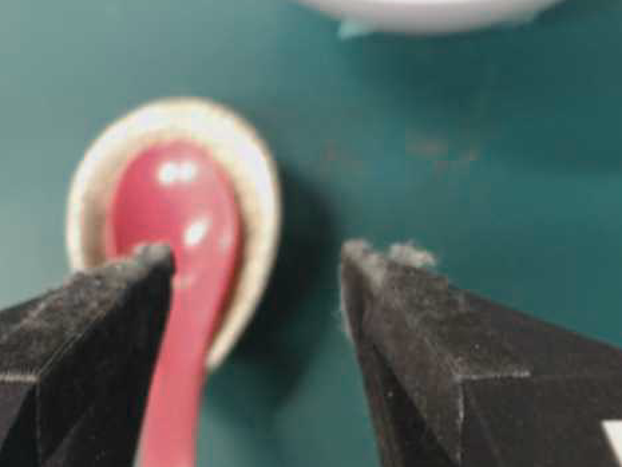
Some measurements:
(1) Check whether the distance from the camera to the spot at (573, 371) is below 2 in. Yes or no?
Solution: no
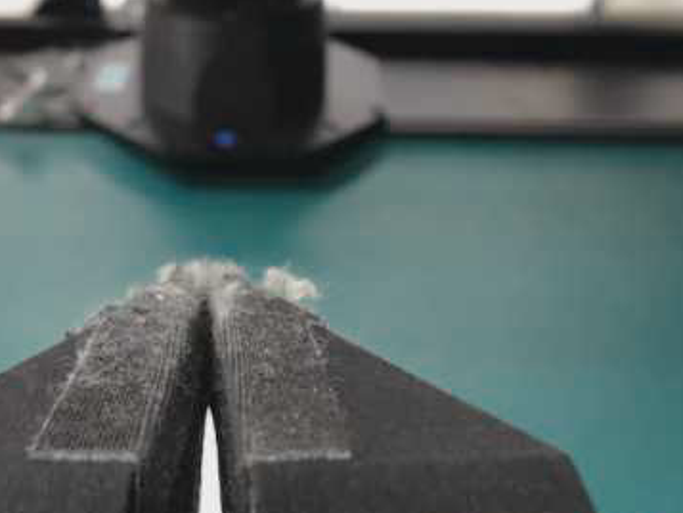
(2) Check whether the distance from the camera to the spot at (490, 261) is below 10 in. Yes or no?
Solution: no
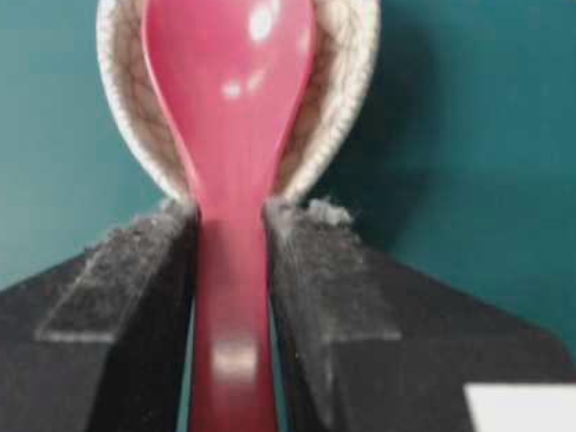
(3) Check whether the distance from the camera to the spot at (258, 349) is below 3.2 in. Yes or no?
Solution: no
